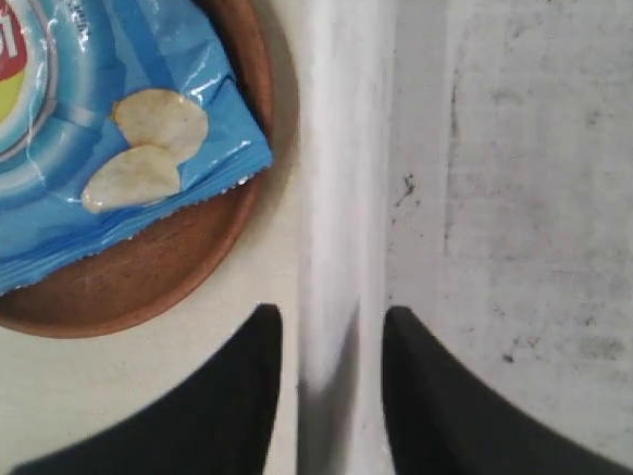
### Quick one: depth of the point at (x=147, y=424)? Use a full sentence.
The picture puts the point at (x=147, y=424) at a depth of 72 mm.

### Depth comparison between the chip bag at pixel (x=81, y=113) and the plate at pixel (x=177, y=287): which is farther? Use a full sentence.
For the chip bag at pixel (x=81, y=113) versus the plate at pixel (x=177, y=287), the deeper object is the plate.

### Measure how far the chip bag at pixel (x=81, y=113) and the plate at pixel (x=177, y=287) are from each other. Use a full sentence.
The chip bag at pixel (x=81, y=113) and the plate at pixel (x=177, y=287) are 58 mm apart.

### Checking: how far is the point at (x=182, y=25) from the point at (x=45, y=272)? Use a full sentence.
From the point at (x=182, y=25) to the point at (x=45, y=272) it is 83 mm.

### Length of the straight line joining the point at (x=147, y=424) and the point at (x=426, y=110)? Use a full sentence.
Going straight from the point at (x=147, y=424) to the point at (x=426, y=110) covers 119 mm.

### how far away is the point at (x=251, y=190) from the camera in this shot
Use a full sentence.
The point at (x=251, y=190) is at a depth of 155 mm.

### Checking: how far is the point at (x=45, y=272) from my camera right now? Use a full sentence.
As far as I can tell, the point at (x=45, y=272) is 161 mm from the camera.

